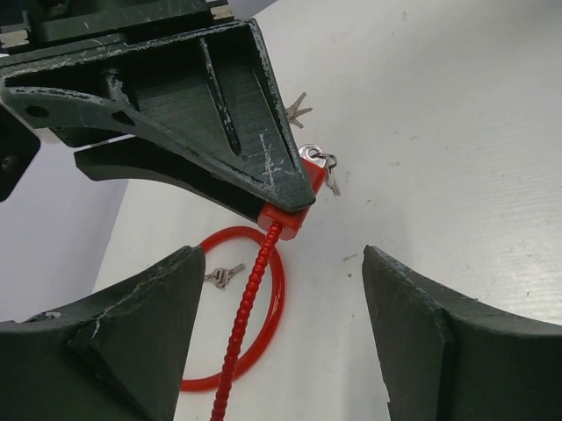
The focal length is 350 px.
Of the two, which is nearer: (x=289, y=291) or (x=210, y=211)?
(x=289, y=291)

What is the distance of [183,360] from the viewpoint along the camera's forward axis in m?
0.125

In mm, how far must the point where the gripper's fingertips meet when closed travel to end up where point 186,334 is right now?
49

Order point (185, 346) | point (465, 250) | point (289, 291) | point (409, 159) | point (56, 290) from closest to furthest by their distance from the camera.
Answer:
point (185, 346), point (465, 250), point (409, 159), point (289, 291), point (56, 290)

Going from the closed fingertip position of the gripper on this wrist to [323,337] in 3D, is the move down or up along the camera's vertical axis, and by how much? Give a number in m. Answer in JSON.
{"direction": "down", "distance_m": 0.088}

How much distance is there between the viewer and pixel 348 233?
322 millimetres

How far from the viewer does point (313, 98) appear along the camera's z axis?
16.87 inches

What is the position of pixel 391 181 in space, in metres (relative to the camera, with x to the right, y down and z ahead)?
(0.101, -0.030, 0.317)

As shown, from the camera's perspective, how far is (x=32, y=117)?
13.3cm

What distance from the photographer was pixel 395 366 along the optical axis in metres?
0.106

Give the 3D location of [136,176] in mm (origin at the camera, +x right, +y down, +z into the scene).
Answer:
(-80, -21, 190)

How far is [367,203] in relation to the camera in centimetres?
32.3

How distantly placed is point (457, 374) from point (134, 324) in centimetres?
7.3

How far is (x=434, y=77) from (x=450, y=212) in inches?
5.78

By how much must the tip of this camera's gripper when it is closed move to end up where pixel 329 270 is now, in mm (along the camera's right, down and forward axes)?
(44, 34, 168)

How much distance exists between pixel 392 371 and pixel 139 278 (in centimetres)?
8.5

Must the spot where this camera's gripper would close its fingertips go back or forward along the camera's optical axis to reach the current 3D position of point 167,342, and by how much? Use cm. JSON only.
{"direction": "back", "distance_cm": 4.3}

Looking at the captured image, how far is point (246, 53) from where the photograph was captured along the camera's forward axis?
0.484 ft

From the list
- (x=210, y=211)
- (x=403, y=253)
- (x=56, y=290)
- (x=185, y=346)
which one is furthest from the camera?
(x=56, y=290)

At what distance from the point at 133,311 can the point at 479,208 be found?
0.852 feet

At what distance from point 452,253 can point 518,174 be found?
0.075m

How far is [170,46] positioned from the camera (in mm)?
133

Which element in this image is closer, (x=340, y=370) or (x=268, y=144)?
(x=268, y=144)

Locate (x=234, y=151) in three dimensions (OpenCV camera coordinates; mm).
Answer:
(-19, -25, 139)

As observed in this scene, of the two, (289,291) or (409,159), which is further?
(289,291)

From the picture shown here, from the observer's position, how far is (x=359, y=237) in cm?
31.4

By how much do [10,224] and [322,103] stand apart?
49.7cm
